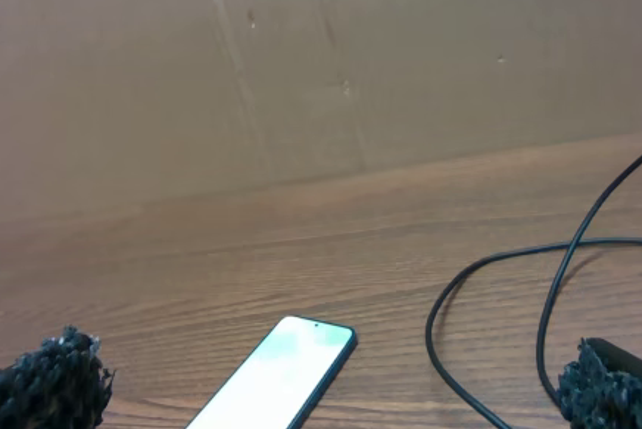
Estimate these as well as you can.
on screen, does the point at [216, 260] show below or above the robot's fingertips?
Above
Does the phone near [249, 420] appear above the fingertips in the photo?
No
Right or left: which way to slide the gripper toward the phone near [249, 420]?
Left
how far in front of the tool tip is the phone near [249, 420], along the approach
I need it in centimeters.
Approx. 15.0 cm
